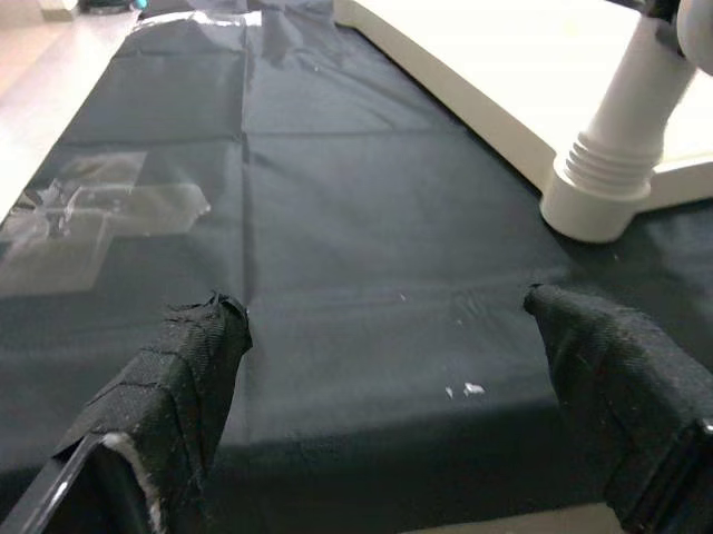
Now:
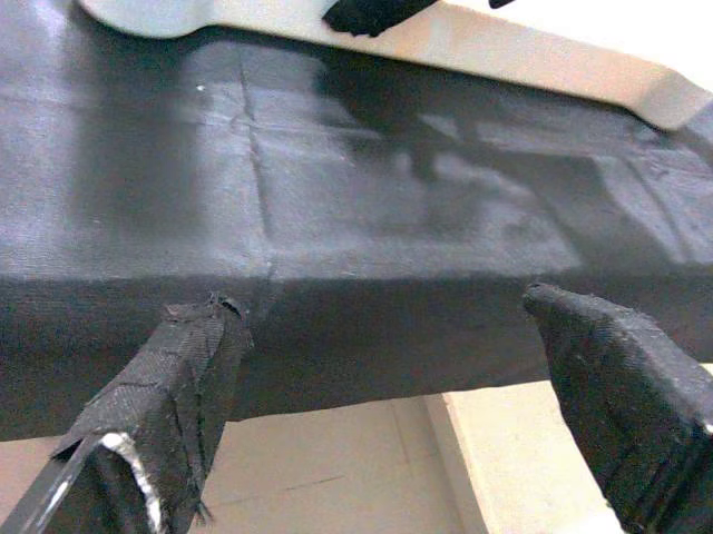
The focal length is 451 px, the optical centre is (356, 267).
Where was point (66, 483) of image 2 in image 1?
on the gripper
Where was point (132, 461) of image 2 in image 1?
on the gripper
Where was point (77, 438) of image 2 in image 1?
on the gripper
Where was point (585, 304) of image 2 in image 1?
on the gripper
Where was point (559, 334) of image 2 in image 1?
on the gripper
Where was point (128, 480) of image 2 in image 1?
on the gripper
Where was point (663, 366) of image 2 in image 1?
on the gripper
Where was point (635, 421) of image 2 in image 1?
on the gripper
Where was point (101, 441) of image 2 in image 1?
on the gripper
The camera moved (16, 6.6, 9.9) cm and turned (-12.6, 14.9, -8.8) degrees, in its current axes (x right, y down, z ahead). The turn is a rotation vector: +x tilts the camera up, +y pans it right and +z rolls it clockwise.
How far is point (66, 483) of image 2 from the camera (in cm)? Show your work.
Same point in image 1: it moves with the camera, so can't triangulate
Estimated depth: about 5.3 cm
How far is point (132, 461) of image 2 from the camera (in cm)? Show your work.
Same point in image 1: it moves with the camera, so can't triangulate
Estimated depth: about 5.9 cm
